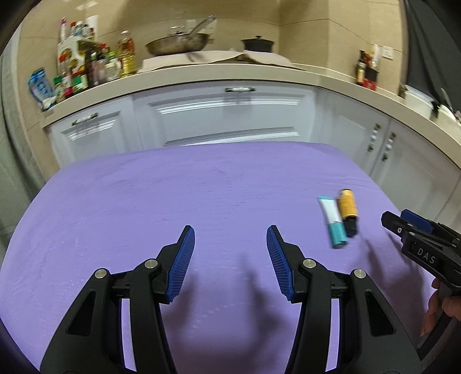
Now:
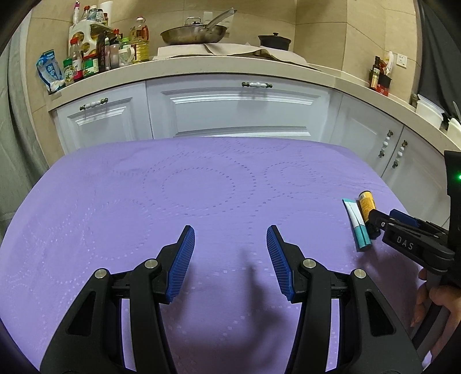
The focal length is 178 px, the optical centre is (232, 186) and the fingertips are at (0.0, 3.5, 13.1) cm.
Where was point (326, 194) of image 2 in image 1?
[304, 193]
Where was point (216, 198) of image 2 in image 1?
[202, 202]
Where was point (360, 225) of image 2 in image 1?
[336, 223]
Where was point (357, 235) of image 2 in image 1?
[332, 232]
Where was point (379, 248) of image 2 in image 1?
[358, 244]
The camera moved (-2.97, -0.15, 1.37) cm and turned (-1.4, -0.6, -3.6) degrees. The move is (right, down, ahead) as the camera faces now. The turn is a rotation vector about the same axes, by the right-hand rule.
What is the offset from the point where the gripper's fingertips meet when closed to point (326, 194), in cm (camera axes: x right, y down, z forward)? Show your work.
In image 1: (304, 193)
Lens distortion: too large to triangulate
Estimated depth ≈ 23.8 cm
Right of the camera ≈ 14.0 cm
Down from the camera ≈ 1.3 cm
Offset = (right, down, depth) - fingertips = (14.0, 1.3, 23.8) - (0.0, 3.5, 13.1) = (14.0, -2.2, 10.7) cm
If I closed now, would that point be between the fingertips? no
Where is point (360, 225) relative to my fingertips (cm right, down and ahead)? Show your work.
In image 1: (336, 223)
Lens distortion: too large to triangulate
Estimated depth ≈ 17.7 cm
Right of the camera ≈ 16.1 cm
Down from the camera ≈ 5.0 cm
Offset = (right, down, depth) - fingertips = (16.1, 5.0, 17.7) - (0.0, 3.5, 13.1) = (16.1, 1.5, 4.6) cm
If I closed now, would that point be between the fingertips? no
